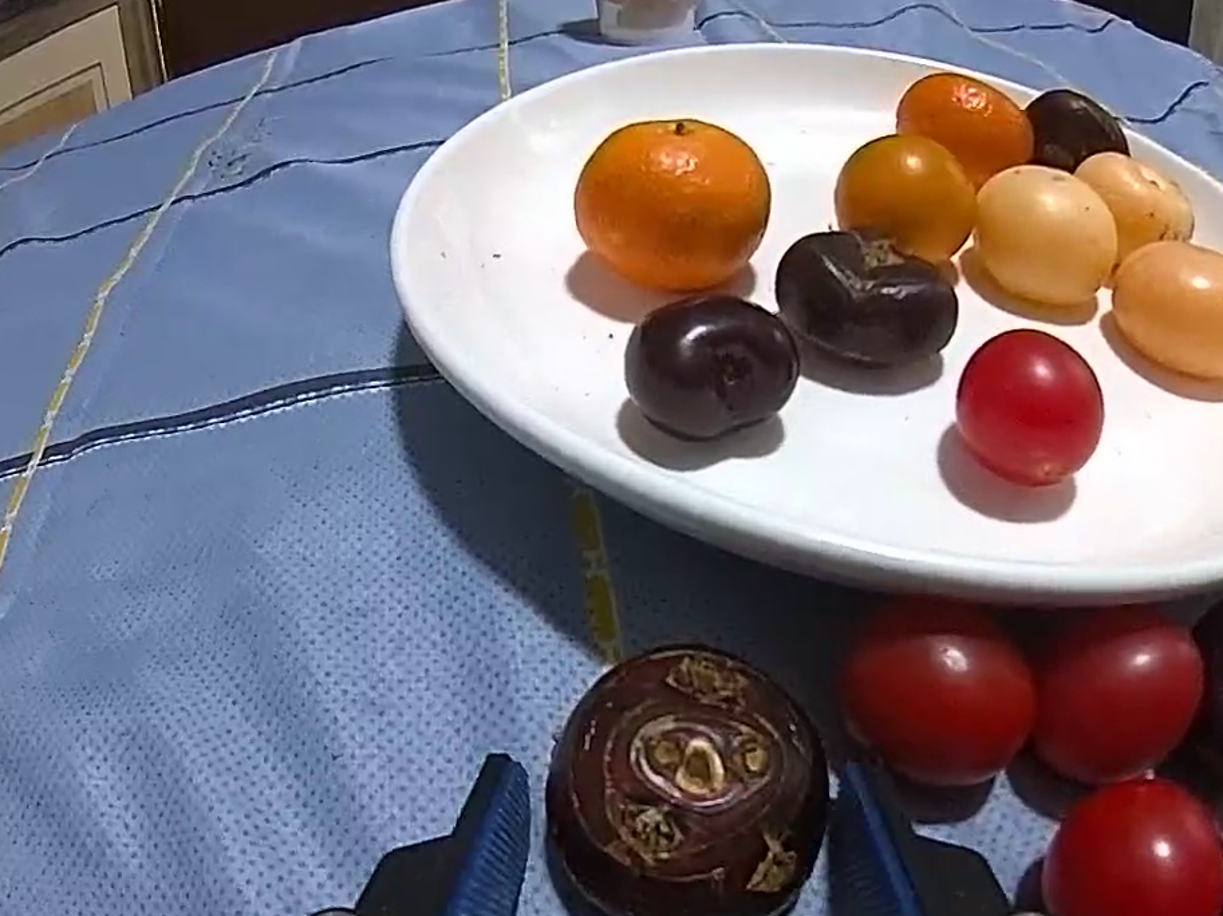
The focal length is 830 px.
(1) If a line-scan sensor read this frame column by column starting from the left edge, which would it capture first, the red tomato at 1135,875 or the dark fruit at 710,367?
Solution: The dark fruit
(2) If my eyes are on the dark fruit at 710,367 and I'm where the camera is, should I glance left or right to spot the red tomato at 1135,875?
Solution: Right
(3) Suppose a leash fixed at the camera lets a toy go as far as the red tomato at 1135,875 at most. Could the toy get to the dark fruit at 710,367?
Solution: No
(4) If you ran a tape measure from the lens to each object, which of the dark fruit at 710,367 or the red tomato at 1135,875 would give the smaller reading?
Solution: The red tomato
